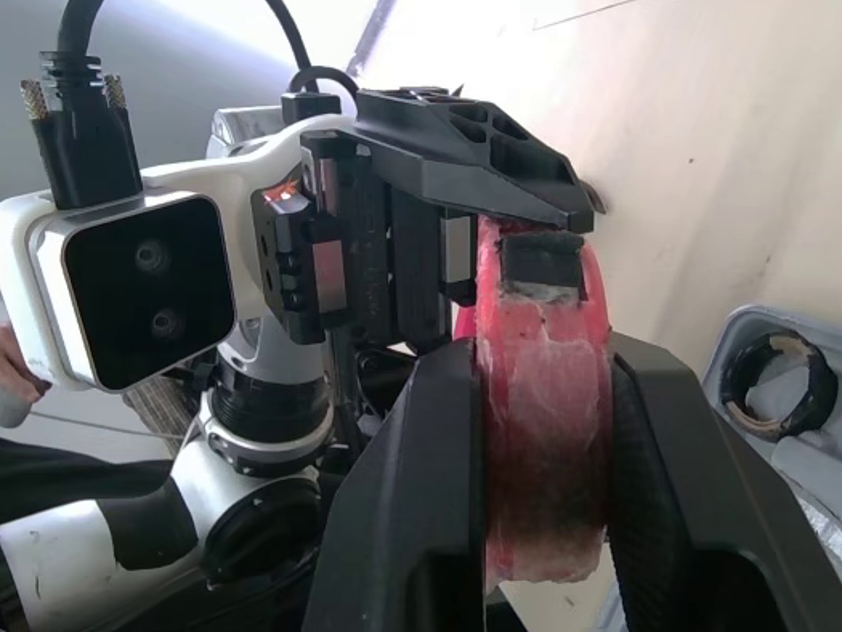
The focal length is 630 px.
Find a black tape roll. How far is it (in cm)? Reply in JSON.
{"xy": [748, 364], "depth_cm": 26.0}
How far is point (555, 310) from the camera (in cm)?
8.1
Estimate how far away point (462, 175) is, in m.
0.11
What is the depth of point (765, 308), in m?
0.26
